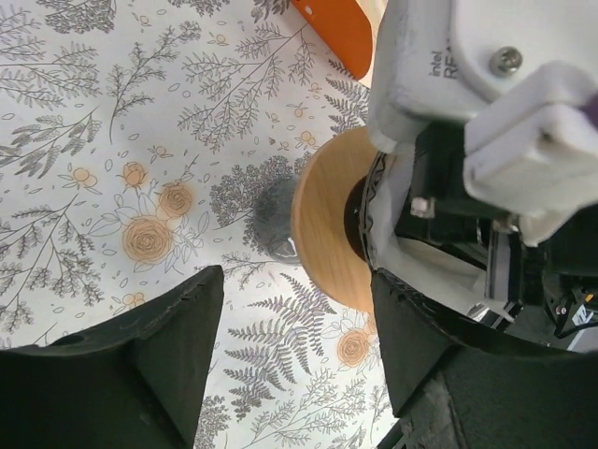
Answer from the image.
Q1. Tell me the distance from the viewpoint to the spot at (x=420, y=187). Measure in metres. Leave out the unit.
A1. 0.079

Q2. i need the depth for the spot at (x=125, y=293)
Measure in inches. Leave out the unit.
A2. 11.9

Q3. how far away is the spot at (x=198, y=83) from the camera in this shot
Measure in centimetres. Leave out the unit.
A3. 32.2

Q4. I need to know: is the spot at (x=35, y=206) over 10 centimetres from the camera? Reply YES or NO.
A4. YES

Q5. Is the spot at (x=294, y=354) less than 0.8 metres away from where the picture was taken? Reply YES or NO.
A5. YES

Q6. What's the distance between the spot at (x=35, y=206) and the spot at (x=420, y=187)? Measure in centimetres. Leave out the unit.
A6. 30.0

